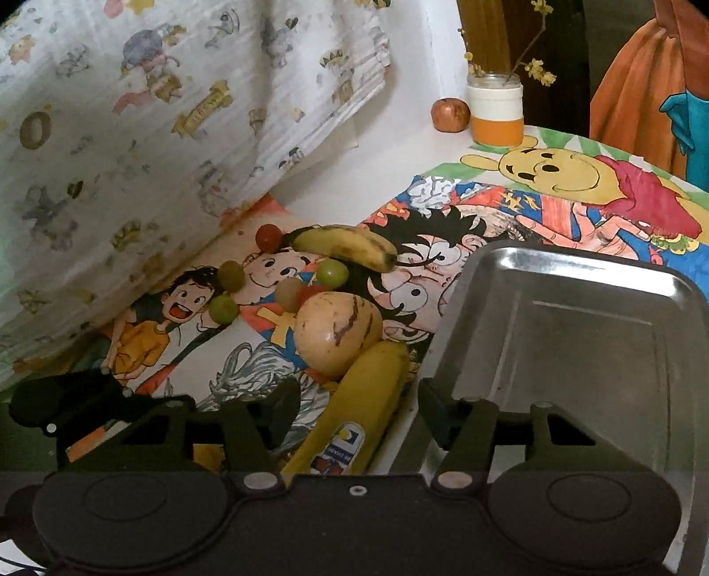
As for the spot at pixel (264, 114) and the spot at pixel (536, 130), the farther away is the spot at pixel (536, 130).
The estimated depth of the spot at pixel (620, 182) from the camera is 29.7cm.
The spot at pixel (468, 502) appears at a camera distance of 4.8cm.
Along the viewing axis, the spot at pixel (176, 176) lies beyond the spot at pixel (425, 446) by 11.0cm.
